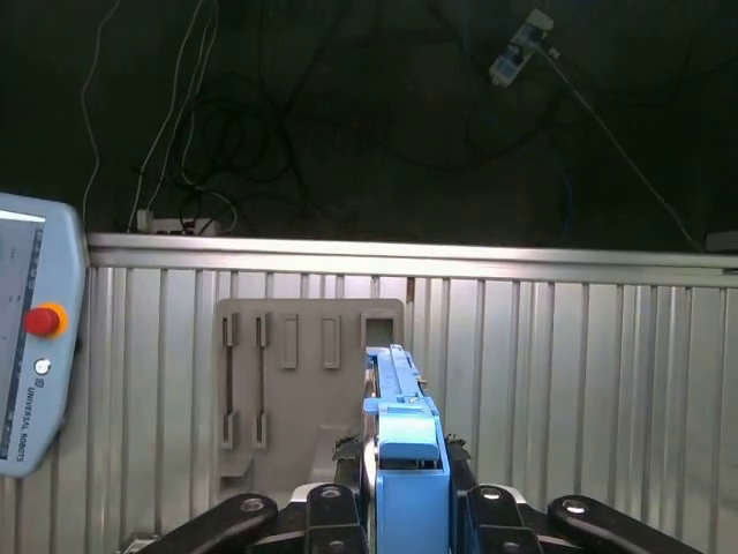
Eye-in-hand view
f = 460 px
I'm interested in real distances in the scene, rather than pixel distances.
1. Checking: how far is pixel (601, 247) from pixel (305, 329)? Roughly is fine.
Approximately 115 cm.
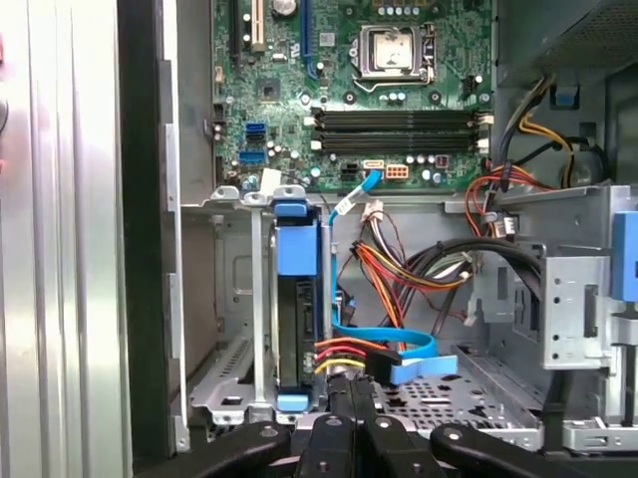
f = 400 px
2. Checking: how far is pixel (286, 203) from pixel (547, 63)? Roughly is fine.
Approximately 25 cm.
